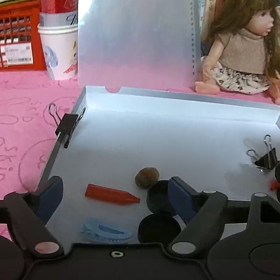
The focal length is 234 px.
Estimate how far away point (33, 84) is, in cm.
38.8
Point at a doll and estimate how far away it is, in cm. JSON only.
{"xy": [239, 52], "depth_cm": 37.9}
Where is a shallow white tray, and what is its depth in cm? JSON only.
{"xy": [180, 97], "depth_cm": 30.1}
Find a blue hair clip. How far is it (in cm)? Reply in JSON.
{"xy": [106, 231], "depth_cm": 15.8}
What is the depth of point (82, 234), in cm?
16.1
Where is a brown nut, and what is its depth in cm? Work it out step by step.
Location: (146, 177)
Endpoints: (136, 185), (156, 169)
Size in pixels = √((156 − 136)² + (185 − 169)²) = 26 px
Real size ≈ 2.3 cm
Distance = focal length × real size / size in pixels = 234 × 2.3 / 26 = 20.7 cm
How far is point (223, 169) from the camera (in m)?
0.225
